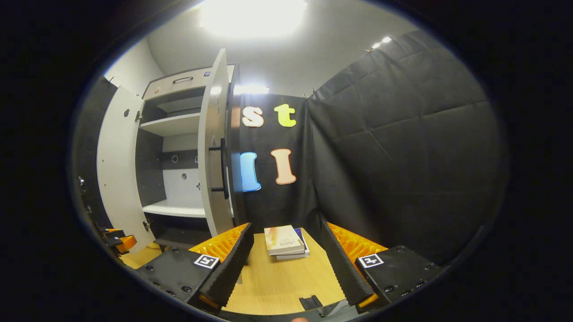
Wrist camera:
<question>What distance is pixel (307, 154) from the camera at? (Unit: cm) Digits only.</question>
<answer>125.1</answer>
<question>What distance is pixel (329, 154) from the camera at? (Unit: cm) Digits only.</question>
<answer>106.3</answer>
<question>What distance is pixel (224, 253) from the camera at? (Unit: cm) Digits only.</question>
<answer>8.2</answer>
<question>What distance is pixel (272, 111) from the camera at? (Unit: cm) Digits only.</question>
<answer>126.2</answer>
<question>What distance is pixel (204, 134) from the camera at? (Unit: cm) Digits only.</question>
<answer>24.6</answer>
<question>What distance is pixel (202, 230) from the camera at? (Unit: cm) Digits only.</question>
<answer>62.2</answer>
